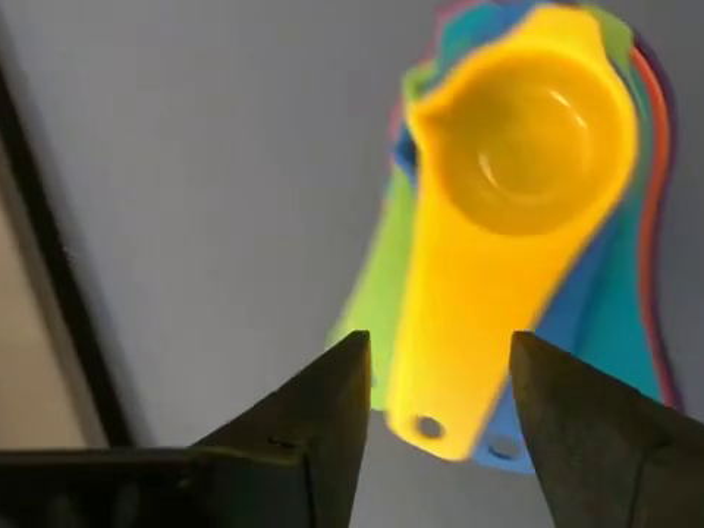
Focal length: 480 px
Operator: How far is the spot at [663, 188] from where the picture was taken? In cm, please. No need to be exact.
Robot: Roughly 16cm from the viewpoint.
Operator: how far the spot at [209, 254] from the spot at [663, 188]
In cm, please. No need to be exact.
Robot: About 21cm.
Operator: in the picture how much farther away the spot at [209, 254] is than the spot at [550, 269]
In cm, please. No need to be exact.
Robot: It's 15cm deeper.
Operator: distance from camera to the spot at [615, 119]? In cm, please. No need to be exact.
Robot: That's 10cm.
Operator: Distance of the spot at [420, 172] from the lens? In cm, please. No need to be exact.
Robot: 13cm, roughly.
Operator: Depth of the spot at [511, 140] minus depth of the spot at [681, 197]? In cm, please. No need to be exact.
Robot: Around -4cm, I think.
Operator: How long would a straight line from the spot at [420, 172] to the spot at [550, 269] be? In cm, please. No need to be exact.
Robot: It's about 4cm.
